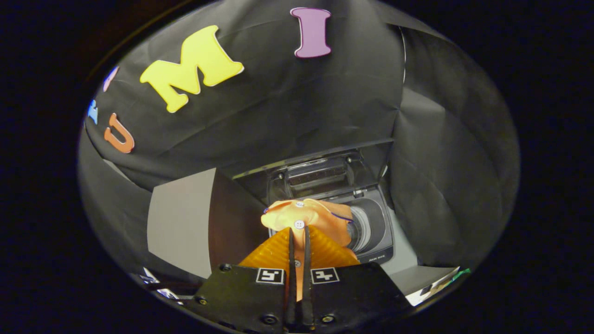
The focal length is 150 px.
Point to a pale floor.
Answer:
(406, 260)

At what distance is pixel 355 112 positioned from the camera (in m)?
0.632

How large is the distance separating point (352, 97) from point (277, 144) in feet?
1.539

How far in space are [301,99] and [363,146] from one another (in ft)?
1.356

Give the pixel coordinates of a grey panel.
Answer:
(181, 222)

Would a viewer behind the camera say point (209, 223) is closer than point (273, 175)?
Yes

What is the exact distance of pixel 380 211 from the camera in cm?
41.9

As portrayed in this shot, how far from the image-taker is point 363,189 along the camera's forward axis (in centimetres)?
45.9

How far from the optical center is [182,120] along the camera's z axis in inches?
17.54

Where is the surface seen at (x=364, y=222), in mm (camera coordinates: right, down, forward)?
(233, 228, 487)

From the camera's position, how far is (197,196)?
28.4 centimetres

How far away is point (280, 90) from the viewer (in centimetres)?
50.6

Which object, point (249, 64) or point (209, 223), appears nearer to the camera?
point (209, 223)

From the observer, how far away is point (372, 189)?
1.505 ft

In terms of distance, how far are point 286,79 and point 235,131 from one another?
34.4cm

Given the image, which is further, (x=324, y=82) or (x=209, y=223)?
(x=324, y=82)

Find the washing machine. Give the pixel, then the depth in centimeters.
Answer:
(371, 227), 45.4 centimeters

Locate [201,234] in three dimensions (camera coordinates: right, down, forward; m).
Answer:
(-0.205, 0.153, 0.225)

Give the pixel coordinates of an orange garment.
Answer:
(308, 218)

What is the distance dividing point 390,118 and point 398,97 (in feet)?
0.437

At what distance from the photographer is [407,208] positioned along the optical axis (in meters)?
0.731
